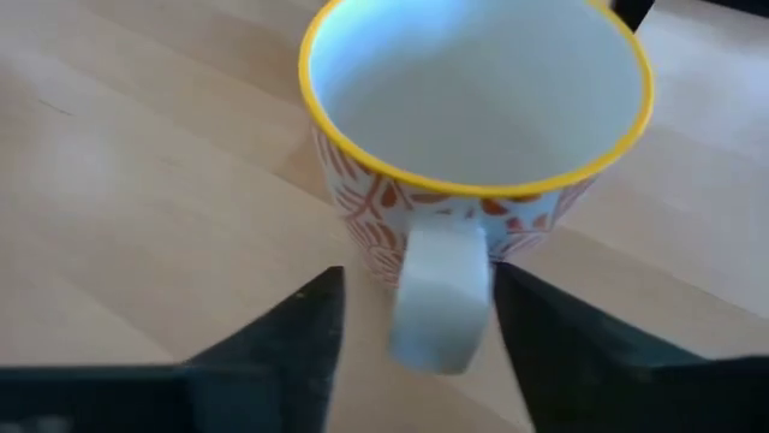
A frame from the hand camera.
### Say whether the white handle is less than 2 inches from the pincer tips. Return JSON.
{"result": true}

